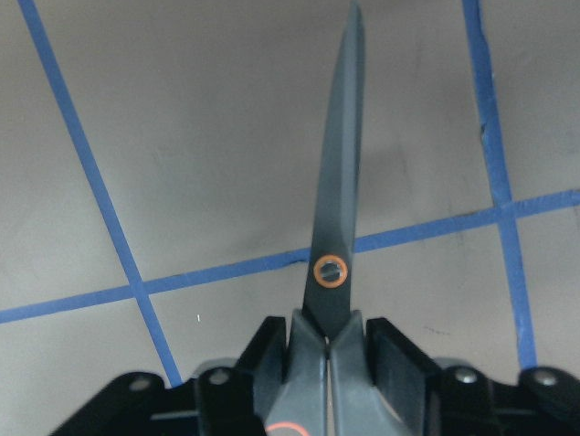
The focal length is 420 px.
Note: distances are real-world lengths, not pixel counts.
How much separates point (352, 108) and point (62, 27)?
0.21 meters

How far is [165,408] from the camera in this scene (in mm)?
99

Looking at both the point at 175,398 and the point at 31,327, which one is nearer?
the point at 175,398

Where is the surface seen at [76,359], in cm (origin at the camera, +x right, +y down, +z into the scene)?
(-15.9, 10.5, 31.5)

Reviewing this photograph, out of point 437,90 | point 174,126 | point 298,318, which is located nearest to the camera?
point 298,318

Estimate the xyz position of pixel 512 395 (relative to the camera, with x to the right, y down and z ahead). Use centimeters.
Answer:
(5.3, 4.2, 10.0)

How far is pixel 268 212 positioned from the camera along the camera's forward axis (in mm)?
265

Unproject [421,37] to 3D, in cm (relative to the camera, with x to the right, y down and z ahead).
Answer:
(7.1, -9.8, 22.8)

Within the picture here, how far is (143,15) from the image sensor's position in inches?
9.62

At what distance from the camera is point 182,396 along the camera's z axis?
103 millimetres

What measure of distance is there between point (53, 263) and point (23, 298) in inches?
1.59

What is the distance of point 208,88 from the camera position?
0.821ft

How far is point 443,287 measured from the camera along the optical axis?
263 millimetres

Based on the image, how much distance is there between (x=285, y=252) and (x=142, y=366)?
0.14 m

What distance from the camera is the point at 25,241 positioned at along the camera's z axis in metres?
0.30

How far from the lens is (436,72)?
23.2 centimetres

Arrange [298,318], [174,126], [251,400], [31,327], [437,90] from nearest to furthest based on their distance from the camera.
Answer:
1. [251,400]
2. [298,318]
3. [437,90]
4. [174,126]
5. [31,327]

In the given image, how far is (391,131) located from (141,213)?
0.546 ft

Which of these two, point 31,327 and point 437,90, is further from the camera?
point 31,327

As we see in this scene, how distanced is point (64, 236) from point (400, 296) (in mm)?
229

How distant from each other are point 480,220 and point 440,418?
0.617 ft

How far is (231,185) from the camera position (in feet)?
0.87

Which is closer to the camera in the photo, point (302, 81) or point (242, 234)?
point (302, 81)
